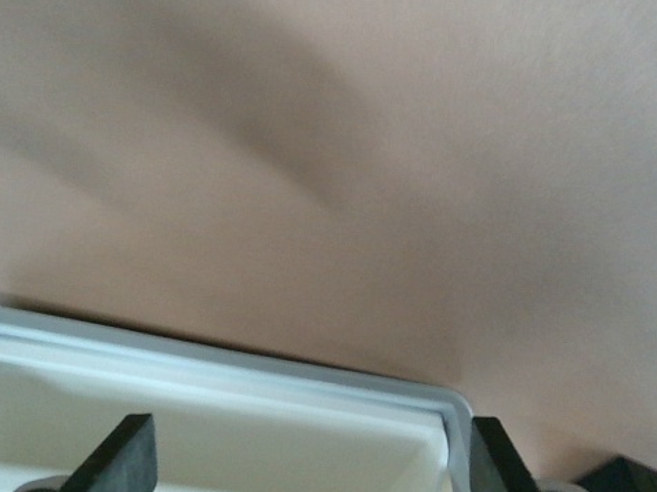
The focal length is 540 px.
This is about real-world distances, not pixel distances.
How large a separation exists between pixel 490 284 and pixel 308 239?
3.77 inches

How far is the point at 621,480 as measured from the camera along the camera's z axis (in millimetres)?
359

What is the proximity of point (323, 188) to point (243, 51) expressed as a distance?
0.218 feet

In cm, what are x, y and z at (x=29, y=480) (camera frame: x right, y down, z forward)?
(-12.5, 9.8, 22.6)

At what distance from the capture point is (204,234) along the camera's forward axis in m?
0.255

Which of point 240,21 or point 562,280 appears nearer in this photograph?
point 240,21

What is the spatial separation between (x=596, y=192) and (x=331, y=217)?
11.9 centimetres

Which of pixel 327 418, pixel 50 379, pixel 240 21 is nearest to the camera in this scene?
pixel 240 21

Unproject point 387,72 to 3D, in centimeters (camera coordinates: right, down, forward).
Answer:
(2.3, -6.7, 20.3)

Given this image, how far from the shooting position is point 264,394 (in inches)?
11.50

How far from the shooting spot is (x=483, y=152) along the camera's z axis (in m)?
0.223

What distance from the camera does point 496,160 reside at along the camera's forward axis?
0.739 feet

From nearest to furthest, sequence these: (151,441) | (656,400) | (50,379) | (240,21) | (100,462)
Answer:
1. (100,462)
2. (151,441)
3. (240,21)
4. (50,379)
5. (656,400)

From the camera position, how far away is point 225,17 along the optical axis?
0.193 metres

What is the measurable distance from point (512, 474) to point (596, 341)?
0.207 metres

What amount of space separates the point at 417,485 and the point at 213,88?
0.853 feet

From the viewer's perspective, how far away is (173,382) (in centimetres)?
28.4

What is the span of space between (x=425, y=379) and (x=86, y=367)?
0.188 metres

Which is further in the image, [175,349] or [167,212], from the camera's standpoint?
[175,349]

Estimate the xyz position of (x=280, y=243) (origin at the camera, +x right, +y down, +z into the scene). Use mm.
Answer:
(-23, -1, 256)

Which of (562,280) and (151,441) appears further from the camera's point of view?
(562,280)

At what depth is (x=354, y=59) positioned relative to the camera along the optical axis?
201mm

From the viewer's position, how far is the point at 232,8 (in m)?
0.191
